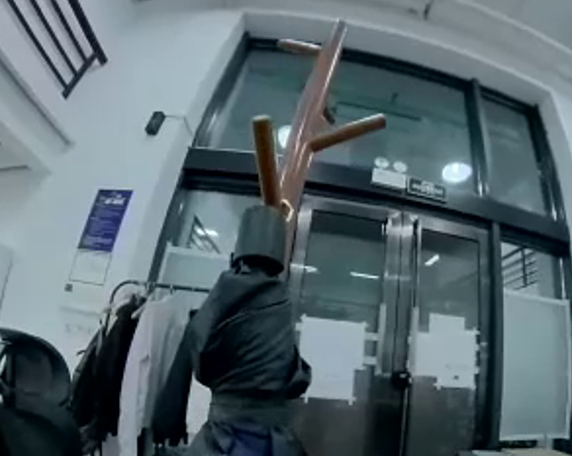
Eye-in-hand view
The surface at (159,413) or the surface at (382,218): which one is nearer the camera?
The surface at (159,413)
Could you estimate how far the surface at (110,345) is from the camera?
4.1 feet
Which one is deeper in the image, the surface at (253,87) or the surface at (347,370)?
The surface at (253,87)
